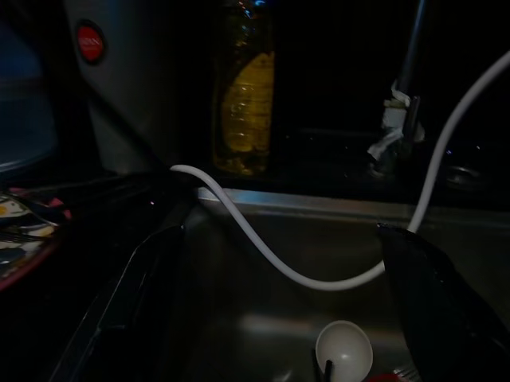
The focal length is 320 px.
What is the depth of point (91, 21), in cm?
34.9
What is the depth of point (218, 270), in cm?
40.8
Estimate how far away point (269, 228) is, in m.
0.423
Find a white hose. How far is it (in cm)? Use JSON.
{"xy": [263, 247], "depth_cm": 39.9}
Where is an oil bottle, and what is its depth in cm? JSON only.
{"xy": [245, 95], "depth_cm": 43.0}
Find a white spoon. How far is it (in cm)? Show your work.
Location: (344, 347)
Endpoints: (315, 351), (372, 351)
Size in the image = 372 - 315 = 57 px
Physical size ≈ 7.4 cm
Distance from the camera = focal length * physical size / size in the image = 320 * 7.4 / 57 = 41.5 cm
